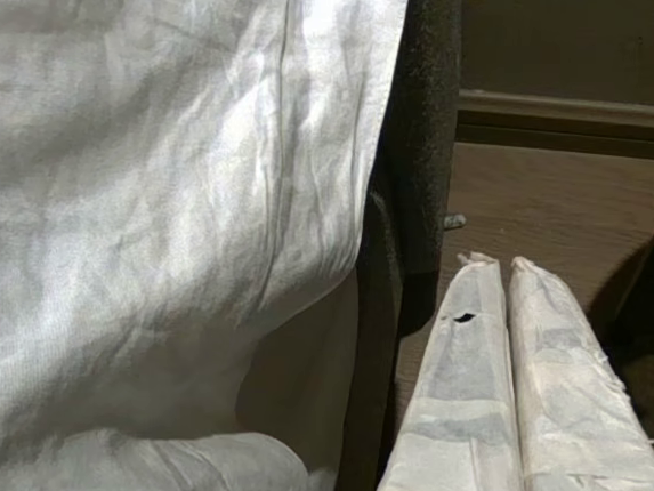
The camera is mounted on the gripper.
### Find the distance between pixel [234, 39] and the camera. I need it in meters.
0.215

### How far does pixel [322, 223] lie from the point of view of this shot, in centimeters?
23.1

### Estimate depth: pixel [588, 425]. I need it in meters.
0.089

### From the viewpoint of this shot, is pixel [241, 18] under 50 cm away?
yep

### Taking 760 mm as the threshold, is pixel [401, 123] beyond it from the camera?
nope

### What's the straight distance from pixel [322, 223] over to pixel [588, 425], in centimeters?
14.9

